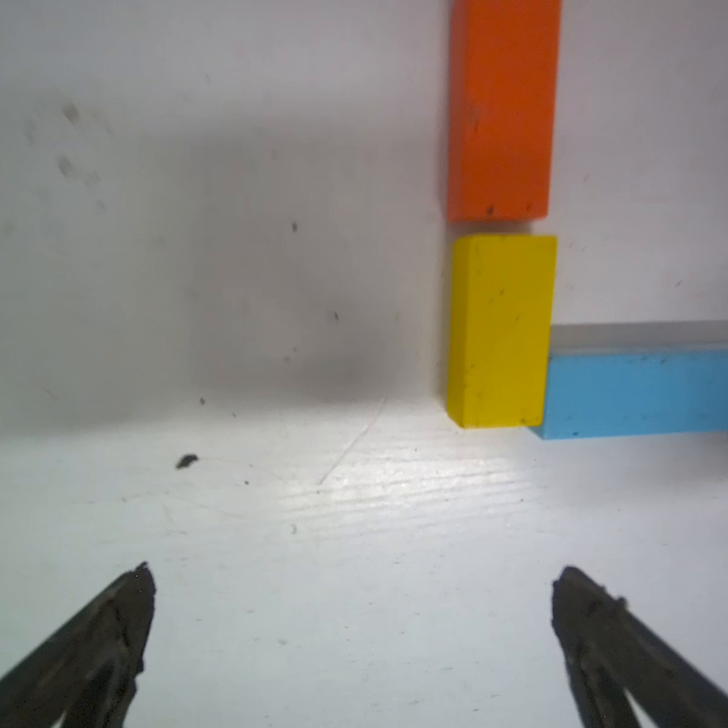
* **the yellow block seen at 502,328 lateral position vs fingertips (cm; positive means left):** -4.9
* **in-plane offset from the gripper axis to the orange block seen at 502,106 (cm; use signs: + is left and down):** [-4.4, -9.6]
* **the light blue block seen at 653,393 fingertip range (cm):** 12.5
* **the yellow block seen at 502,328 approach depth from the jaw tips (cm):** 6.2
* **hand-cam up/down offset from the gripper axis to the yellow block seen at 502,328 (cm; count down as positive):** -3.6
